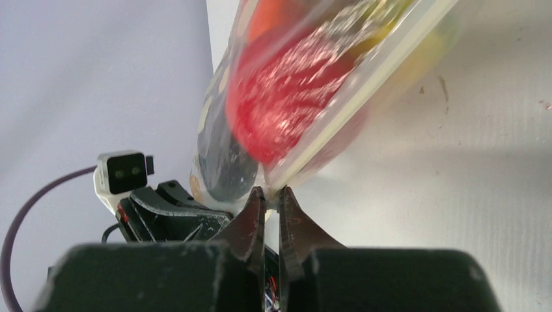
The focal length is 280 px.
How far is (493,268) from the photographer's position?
0.558 feet

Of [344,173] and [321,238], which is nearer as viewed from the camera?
[321,238]

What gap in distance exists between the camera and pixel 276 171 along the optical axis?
139 millimetres

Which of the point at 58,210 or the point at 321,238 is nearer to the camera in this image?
the point at 321,238

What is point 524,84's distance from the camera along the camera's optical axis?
0.148 meters

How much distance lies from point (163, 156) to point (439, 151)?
694 millimetres

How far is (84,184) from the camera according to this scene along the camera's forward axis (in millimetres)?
687

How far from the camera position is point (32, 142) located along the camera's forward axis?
630 millimetres

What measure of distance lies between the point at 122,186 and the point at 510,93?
0.345 meters

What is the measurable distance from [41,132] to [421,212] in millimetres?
769

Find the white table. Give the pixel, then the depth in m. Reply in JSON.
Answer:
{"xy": [455, 195], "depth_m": 0.188}

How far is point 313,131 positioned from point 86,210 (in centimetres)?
76.4

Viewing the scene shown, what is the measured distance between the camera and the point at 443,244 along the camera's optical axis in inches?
7.83

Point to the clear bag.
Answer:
(374, 81)

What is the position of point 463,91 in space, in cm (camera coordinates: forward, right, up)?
(17.6, 12.1, 4.1)

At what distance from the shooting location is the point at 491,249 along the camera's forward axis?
0.171 m

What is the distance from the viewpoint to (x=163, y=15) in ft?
2.293

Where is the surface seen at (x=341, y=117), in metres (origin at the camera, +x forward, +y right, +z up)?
(0.118, 0.029, 0.016)

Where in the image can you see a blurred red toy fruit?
[286, 97]

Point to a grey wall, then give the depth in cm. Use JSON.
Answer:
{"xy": [98, 78], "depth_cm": 66.3}

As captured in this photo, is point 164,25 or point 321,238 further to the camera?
point 164,25
